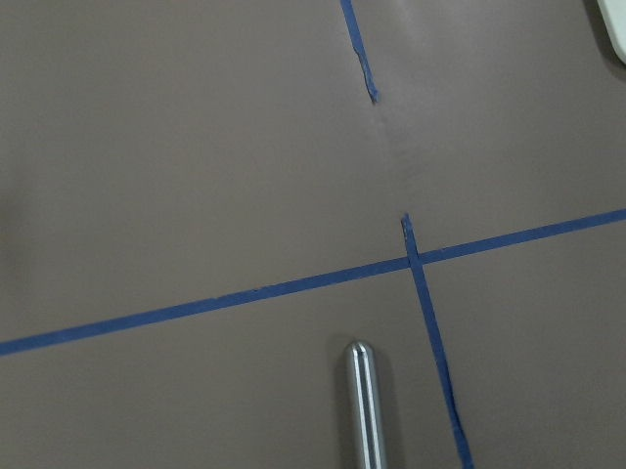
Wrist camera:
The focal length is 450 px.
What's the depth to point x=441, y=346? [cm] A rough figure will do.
37 centimeters.

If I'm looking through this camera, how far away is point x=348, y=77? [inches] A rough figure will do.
16 inches.

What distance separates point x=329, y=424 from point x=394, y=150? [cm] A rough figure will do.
23 centimeters.

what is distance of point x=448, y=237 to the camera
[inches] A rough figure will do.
15 inches.

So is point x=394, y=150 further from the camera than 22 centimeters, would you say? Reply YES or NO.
YES.

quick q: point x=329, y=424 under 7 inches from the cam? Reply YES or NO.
NO.

